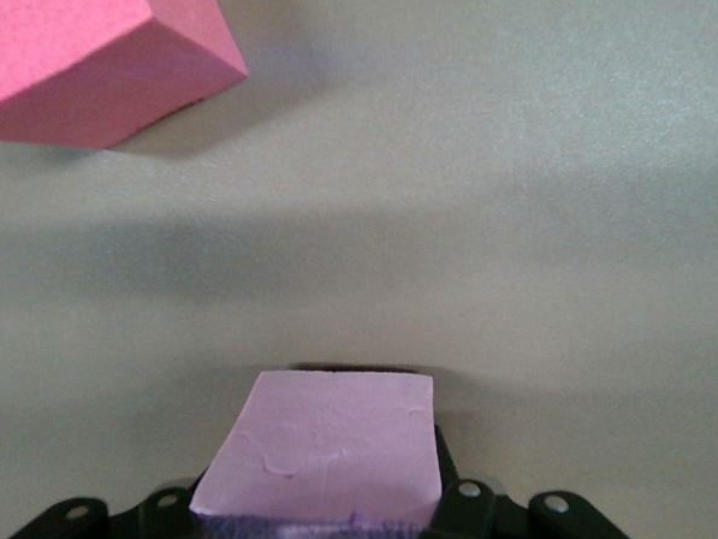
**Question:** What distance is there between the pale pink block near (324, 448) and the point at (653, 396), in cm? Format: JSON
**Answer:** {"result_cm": 12.0}

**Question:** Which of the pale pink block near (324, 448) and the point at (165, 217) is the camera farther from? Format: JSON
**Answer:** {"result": "point at (165, 217)"}

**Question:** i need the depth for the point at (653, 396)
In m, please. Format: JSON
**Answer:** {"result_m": 0.159}

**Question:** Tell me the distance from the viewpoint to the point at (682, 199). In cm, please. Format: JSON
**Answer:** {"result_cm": 14.6}

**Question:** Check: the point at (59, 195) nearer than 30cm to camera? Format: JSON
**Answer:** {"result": true}

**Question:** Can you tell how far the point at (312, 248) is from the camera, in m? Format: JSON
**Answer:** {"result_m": 0.164}

